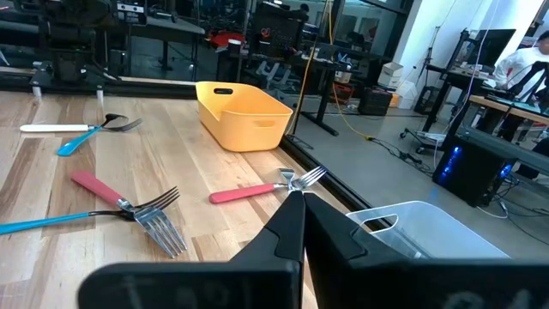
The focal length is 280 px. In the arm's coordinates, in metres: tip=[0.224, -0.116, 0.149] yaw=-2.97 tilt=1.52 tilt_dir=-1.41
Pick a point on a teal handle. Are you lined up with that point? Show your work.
Teal handle: at (10, 227)
Going straight down, the gripper lands: below the picture
Gap right in the picture ≈ -0.239 m
Gap up in the picture ≈ 0.121 m
Picture right, in the arm's axes = (cos(yaw), sin(yaw)) = (cos(-2.97), sin(-2.97)) = (-0.985, -0.171)
Picture up, in the arm's axes = (-sin(yaw), cos(yaw)) = (0.171, -0.985)
Move = gap right · picture right + gap up · picture up = -0.239 · (-0.985, -0.171) + 0.121 · (0.171, -0.985) = (0.256, -0.078) m
New position = tip + move = (0.224, -0.116) + (0.256, -0.078) = (0.480, -0.194) m
Length of the move = √(0.256² + (-0.078)²) = 0.268 m
Lined up (within 0.02 m)? 0.268 ≥ 0.02, so no
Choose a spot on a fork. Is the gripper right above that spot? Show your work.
Fork: at (227, 196)
Going straight down, the gripper lands: below the picture
Gap right in the picture ≈ -0.049 m
Gap up in the picture ≈ 0.231 m
Picture right, in the arm's axes = (cos(yaw), sin(yaw)) = (cos(-2.97), sin(-2.97)) = (-0.985, -0.171)
Picture up, in the arm's axes = (-sin(yaw), cos(yaw)) = (0.171, -0.985)
Move = gap right · picture right + gap up · picture up = -0.049 · (-0.985, -0.171) + 0.231 · (0.171, -0.985) = (0.088, -0.219) m
New position = tip + move = (0.224, -0.116) + (0.088, -0.219) = (0.312, -0.335) m
Length of the move = √(0.088² + (-0.219)²) = 0.236 m
Lined up (within 0.02 m)? 0.236 ≥ 0.02, so no
